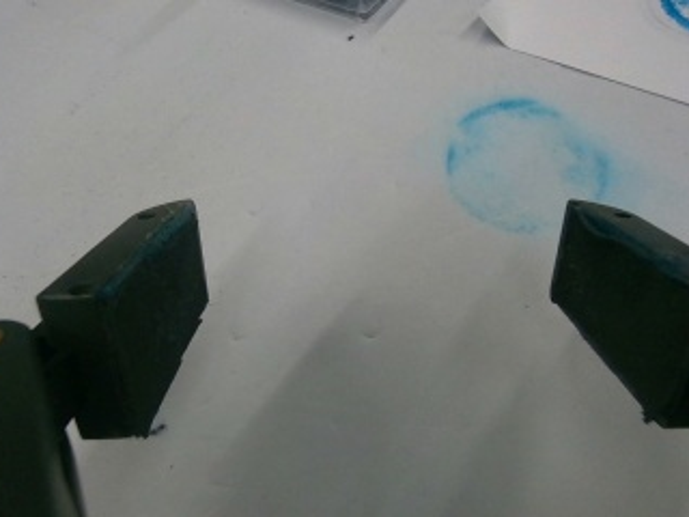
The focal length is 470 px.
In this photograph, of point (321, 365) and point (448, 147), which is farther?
point (448, 147)

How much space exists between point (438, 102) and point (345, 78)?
0.036m

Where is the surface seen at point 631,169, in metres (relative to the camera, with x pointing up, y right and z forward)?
(0.026, 0.082, 0.131)

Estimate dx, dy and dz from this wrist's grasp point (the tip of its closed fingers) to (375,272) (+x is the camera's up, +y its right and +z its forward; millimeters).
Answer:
(-8, 1, 22)

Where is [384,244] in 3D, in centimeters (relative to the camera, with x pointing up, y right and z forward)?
(0.4, 1.1, 13.3)

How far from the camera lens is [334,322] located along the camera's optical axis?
0.411 feet

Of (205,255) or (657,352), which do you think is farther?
(205,255)

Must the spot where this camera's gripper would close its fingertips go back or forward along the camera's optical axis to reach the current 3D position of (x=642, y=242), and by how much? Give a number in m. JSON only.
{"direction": "back", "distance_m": 0.030}

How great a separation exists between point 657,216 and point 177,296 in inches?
4.82

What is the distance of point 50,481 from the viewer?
0.156 feet

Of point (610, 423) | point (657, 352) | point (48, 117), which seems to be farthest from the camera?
point (48, 117)

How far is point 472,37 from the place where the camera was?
0.166 metres

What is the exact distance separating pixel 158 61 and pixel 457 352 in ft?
0.540

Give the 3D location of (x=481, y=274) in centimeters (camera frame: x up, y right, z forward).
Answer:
(-0.4, 3.7, 12.4)

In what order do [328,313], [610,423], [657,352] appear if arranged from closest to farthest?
1. [657,352]
2. [610,423]
3. [328,313]

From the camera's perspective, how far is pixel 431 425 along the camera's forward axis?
109mm

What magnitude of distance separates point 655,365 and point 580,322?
0.75 inches

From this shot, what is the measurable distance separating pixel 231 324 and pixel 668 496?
0.359 feet

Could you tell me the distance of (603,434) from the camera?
0.334 ft

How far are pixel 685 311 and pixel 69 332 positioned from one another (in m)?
0.090

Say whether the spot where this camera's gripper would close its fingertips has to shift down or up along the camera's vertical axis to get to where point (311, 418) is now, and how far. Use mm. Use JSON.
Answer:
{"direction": "down", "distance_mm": 44}

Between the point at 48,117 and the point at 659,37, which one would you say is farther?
the point at 48,117

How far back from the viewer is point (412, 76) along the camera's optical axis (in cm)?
16.2

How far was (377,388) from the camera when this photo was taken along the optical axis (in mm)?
115

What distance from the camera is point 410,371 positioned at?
0.380 feet

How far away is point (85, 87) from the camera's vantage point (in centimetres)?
19.1

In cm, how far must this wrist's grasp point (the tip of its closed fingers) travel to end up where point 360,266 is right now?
2.5
